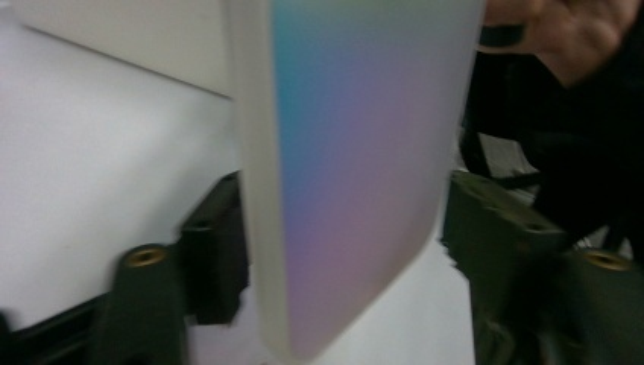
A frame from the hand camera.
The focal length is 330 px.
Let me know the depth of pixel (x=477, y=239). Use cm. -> 8.1 centimetres
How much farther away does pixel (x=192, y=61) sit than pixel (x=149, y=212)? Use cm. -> 6.6 centimetres
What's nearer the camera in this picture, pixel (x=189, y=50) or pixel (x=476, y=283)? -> pixel (x=476, y=283)
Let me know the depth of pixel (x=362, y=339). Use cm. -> 18.0 centimetres
